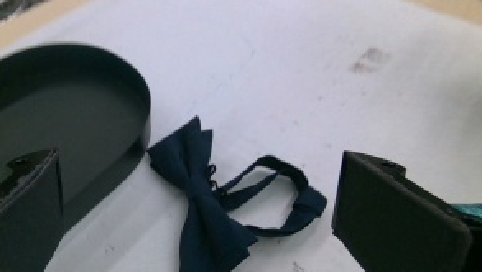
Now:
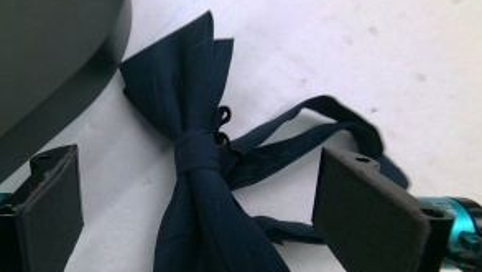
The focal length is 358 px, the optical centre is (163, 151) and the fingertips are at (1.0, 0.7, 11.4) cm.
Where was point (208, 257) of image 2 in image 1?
[211, 240]
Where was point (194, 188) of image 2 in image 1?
[199, 206]
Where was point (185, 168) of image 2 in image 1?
[193, 196]
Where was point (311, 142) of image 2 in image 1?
[264, 184]
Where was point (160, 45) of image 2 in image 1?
[170, 136]
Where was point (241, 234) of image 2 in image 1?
[230, 227]
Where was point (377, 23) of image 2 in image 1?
[297, 119]
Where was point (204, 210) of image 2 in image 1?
[207, 217]
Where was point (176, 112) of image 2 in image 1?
[184, 168]
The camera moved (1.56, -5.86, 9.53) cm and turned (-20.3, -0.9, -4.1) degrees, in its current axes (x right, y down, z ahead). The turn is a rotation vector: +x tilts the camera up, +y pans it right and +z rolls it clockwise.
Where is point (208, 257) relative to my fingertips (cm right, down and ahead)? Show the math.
Same point in image 1: (211, 240)
Lens distortion: small
Corrected for the turn = (211, 240) rotated by (20.3, 0.9, 4.1) degrees = (214, 115)
Parallax in y = 115 - 257 = -142 px
Pixels from centre = 115 - 151 = -36 px
Depth = (focal length × move down - pixels from centre × move ahead) / parallax = (358 × (-5.86) - (-36) × 9.53) / (-142) = (-2097.88 - (-343.08)) / (-142) = -1754.8 / (-142) = 12.4 cm
Right of the camera = (x - centre x) × depth / focal length = (208 - 163) × 12.4 / 358 = 1.6 cm
Down from the camera = (y - centre y) × depth / focal length = (257 - 151) × 12.4 / 358 = 3.7 cm
Offset = (right, down, depth) - fingertips = (1.6, 3.7, 12.4) - (1.0, 0.7, 11.4) = (0.6, 3.0, 1.0) cm
Would the fingertips close on that exact spot? no
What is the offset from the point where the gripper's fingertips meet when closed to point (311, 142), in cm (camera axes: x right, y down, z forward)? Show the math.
Same point in image 1: (264, 184)
Lens distortion: small
Corrected for the turn = (264, 184) rotated by (20.3, 0.9, 4.1) degrees = (275, 63)
Parallax in y = 63 - 142 = -79 px
Pixels from centre = 63 - 151 = -88 px
Depth = (focal length × move down - pixels from centre × move ahead) / parallax = (358 × (-5.86) - (-88) × 9.53) / (-79) = (-2097.88 - (-838.64)) / (-79) = -1259.24 / (-79) = 15.9 cm
Right of the camera = (x - centre x) × depth / focal length = (311 - 163) × 15.9 / 358 = 6.6 cm
Down from the camera = (y - centre y) × depth / focal length = (142 - 151) × 15.9 / 358 = -0.4 cm
Offset = (right, down, depth) - fingertips = (6.6, -0.4, 15.9) - (1.0, 0.7, 11.4) = (5.6, -1.1, 4.5) cm
Would the fingertips close on that exact spot? no
